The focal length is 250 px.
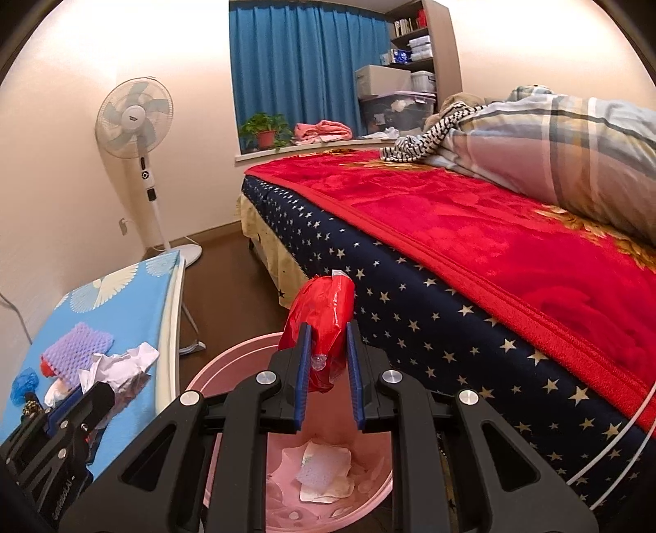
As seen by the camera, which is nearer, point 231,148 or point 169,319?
point 169,319

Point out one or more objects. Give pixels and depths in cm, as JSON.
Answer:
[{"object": "bin", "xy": [230, 361], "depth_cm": 29.2}]

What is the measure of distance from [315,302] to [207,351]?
75.7 cm

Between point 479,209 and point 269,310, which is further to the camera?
point 269,310

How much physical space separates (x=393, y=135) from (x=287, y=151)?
3.211 ft

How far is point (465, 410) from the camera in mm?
57

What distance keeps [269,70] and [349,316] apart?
96.28 inches

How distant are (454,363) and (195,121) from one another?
1.67 metres

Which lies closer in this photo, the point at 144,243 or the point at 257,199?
the point at 257,199

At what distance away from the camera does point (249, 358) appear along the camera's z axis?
1.004 ft

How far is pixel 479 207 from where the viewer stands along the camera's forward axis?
26.7cm

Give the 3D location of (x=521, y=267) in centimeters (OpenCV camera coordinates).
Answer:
(14.9, -0.2, 15.2)

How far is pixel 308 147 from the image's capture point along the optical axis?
157.9 cm

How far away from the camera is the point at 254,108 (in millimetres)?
1811

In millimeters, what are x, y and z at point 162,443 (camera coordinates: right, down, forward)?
(-45, 47, 45)

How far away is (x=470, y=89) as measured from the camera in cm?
176.3

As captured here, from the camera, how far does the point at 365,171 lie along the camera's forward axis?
0.53m

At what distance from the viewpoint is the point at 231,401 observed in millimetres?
64
